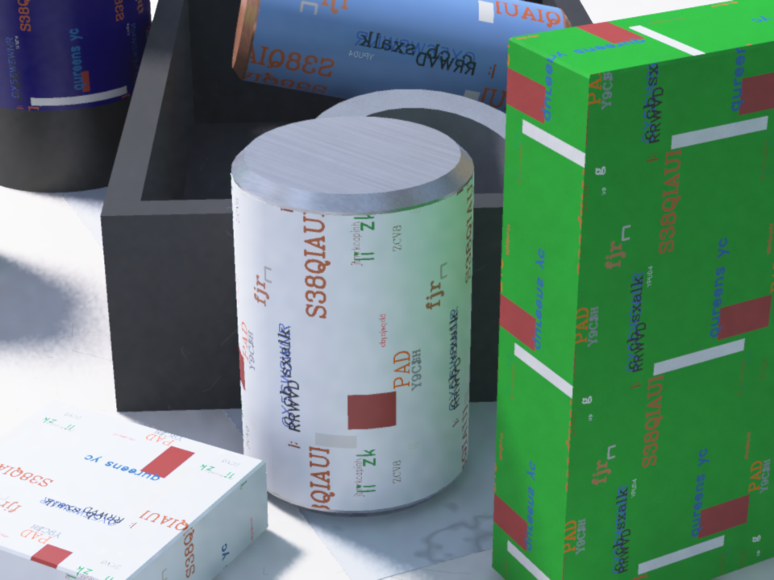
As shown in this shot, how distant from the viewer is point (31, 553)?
1.504ft

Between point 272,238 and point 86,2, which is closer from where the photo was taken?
point 272,238

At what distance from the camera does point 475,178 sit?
2.138 feet

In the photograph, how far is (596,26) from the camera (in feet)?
1.41

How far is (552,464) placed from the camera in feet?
1.47

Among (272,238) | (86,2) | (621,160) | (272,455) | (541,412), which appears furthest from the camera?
(86,2)

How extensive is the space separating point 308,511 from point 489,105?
221mm

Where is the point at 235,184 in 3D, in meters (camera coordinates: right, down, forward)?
(-0.045, -0.031, 0.492)

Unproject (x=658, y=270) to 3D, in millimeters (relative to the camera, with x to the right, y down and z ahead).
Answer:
(71, -5, 429)

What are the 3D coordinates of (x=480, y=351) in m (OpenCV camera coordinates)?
(0.033, 0.022, 0.576)

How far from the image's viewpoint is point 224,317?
0.56 metres

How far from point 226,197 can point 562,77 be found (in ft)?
1.19

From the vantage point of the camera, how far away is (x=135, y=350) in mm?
569

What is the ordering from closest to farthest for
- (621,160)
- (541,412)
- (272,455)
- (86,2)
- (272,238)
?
(621,160), (541,412), (272,238), (272,455), (86,2)

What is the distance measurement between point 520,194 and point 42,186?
381 mm

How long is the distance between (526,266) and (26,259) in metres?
0.32

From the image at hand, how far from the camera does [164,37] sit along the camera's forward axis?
727mm

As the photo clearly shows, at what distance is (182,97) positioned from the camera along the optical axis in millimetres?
759

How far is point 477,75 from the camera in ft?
2.18

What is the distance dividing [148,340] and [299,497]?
89 mm

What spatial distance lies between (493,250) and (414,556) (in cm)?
11.5
